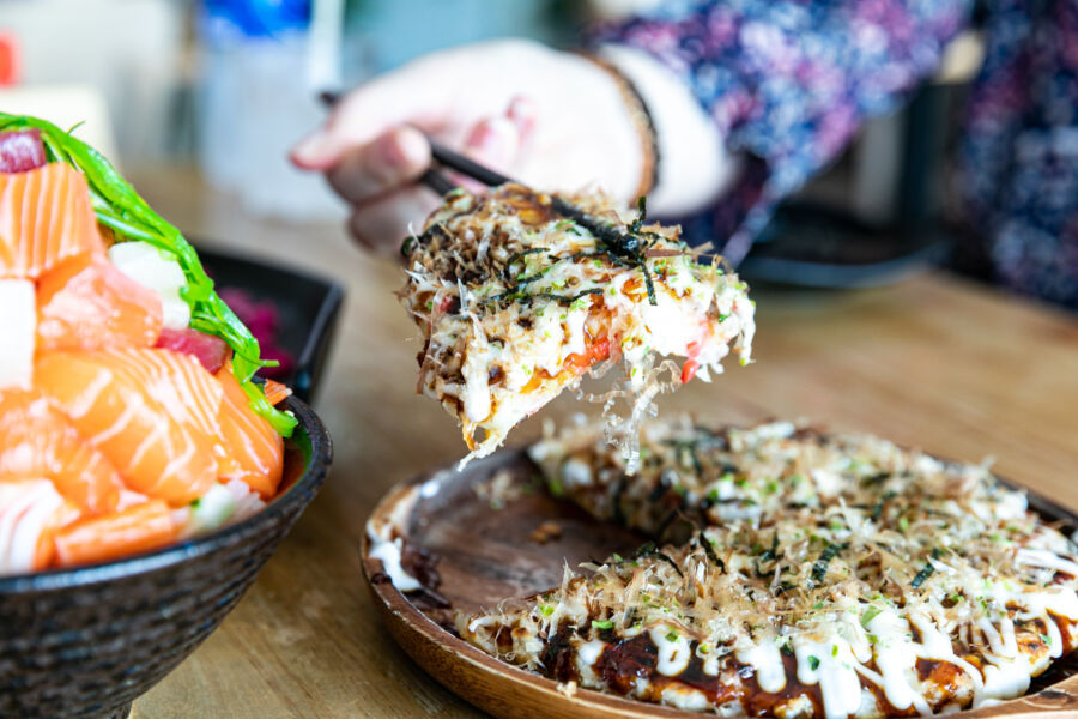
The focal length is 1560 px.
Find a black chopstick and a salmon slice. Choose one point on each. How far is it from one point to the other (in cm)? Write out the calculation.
Black chopstick: pixel (496, 180), depth ~ 44.7 cm
Salmon slice: pixel (141, 416), depth ~ 32.0 cm
Gap across the image ~ 9.4 cm
Depth gap = 44.7 - 32.0 = 12.7 cm
Straight-line distance = sqrt(gap across the image**2 + depth gap**2) = sqrt(9.4**2 + 12.7**2) = 15.8 cm
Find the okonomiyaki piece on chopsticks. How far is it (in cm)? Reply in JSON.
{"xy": [558, 307], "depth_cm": 37.8}
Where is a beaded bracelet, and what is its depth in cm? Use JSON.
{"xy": [639, 124], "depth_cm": 65.1}
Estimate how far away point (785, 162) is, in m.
0.710
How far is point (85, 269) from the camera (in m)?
0.326
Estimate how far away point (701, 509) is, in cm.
44.6
